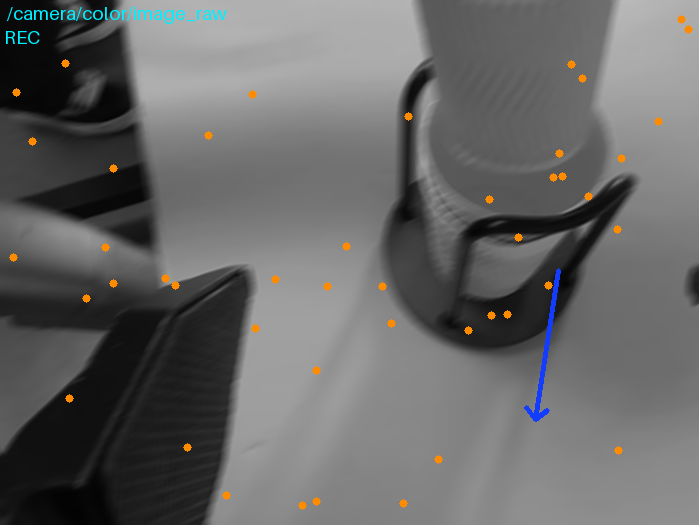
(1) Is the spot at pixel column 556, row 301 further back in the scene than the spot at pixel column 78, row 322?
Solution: no
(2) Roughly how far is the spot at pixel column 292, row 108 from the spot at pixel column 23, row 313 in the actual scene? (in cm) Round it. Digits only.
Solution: 30
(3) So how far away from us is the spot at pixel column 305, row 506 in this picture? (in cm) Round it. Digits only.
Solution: 29
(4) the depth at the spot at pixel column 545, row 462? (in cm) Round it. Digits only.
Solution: 29
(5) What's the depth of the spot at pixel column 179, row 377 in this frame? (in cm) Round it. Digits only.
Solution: 8
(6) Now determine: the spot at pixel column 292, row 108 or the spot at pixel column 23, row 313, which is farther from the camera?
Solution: spot at pixel column 23, row 313
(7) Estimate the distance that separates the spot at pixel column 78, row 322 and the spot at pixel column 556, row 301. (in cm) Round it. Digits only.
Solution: 42
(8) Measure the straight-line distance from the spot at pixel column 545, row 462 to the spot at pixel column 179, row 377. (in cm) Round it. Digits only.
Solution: 25
